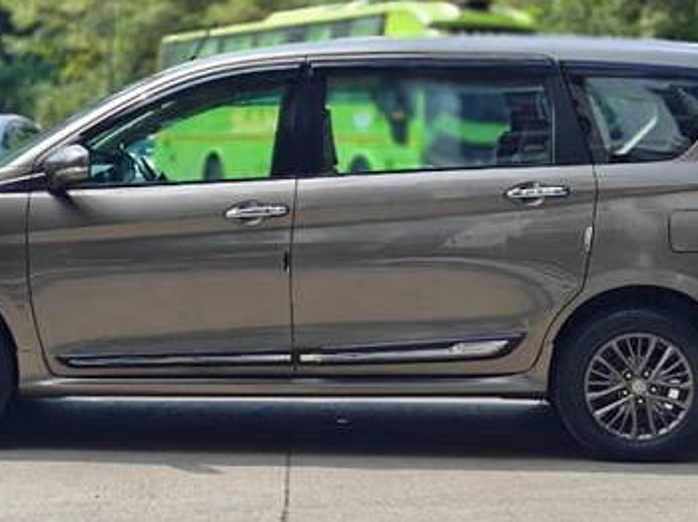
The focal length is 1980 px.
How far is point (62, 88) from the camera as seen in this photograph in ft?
81.7

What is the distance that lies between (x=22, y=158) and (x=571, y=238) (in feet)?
7.78

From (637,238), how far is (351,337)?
50.6 inches

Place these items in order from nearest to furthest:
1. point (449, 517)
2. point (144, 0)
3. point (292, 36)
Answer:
point (449, 517), point (292, 36), point (144, 0)

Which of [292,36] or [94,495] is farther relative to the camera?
[292,36]

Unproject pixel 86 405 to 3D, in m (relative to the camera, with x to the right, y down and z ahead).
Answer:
(-1.29, 0.71, 9.74)

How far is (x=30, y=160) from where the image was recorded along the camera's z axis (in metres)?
8.45

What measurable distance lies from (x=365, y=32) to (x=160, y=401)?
1360 centimetres

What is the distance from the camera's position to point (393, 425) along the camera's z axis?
9.42 m

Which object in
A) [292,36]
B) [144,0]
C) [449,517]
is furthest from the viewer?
[144,0]

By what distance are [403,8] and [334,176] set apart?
1479 centimetres

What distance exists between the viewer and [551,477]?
8194mm

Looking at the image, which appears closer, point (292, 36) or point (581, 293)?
point (581, 293)

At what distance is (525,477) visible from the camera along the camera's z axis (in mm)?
8176

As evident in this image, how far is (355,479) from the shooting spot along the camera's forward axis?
8020 mm

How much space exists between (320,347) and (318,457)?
18.7 inches

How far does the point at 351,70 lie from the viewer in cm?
881

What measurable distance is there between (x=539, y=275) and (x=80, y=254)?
195 cm

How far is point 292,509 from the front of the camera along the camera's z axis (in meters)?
7.41

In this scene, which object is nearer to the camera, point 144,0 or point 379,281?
point 379,281

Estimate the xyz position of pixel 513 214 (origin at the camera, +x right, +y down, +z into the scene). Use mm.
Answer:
(697, -198, 8410)

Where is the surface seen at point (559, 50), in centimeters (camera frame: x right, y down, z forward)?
(93, -93, 875)

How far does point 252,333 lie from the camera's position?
8.44 m
